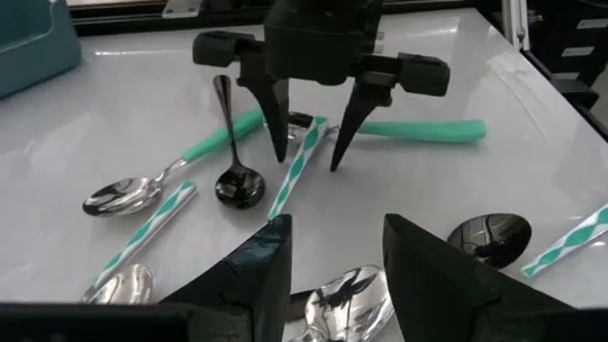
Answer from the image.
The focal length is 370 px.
Relative to the striped handle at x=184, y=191, is a leftward gripper move in the camera view a move away from or toward it? Format: JSON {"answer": "toward"}
Looking from the camera, should the label 'the shiny spoon at x=492, y=237 is on the right of the striped handle' be rejected? Format: JSON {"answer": "no"}
Is nudging the shiny spoon at x=492, y=237 to the right in the camera frame the way to close the gap between it and the gripper? Format: JSON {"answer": "no"}
If a printed copy of the photo were rotated by 180 degrees twice, where would the mint-green-handled spoon at x=130, y=195 be, right or left? Format: JSON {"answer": "left"}
